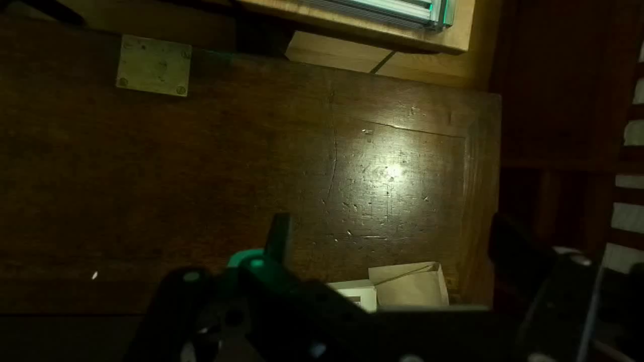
Depth-wise, of the spot at pixel (122,327) and the spot at pixel (526,76), the nearer is the spot at pixel (122,327).
The camera is separated from the spot at pixel (126,336) by 42.6 cm.
The spot at pixel (396,185) and the spot at pixel (526,76) are 82.3 cm apart.
